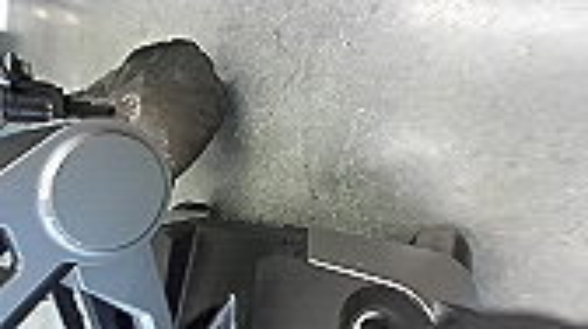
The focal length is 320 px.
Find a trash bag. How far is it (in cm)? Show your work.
Position in the image: (162, 89)
Opposite edges: (123, 63), (215, 132)
Span in the image = √((215 − 123)² + (132 − 63)²) = 115 px
Physical span ≈ 22.9 cm
Distance = focal length × physical span ÷ span in the image = 320 × 22.9 ÷ 115 = 63.7 cm
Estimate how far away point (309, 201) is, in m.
0.680
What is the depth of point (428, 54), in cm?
55.7
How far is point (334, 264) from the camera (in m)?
0.363
